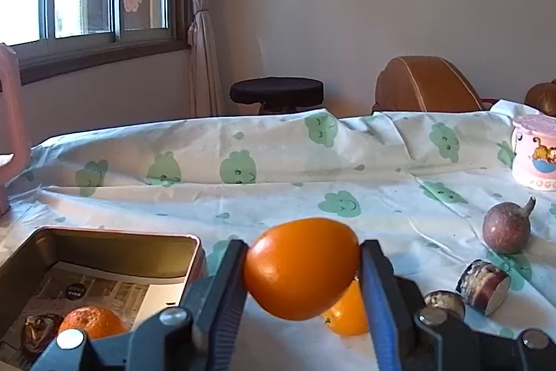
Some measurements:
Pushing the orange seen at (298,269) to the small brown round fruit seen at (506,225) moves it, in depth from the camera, farther
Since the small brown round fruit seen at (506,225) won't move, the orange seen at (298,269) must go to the right in the image to meet it.
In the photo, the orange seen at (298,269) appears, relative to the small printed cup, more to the left.
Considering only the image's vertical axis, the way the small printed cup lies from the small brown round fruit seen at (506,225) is up.
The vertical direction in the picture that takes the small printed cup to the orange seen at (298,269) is down.
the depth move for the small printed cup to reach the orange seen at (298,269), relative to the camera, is closer
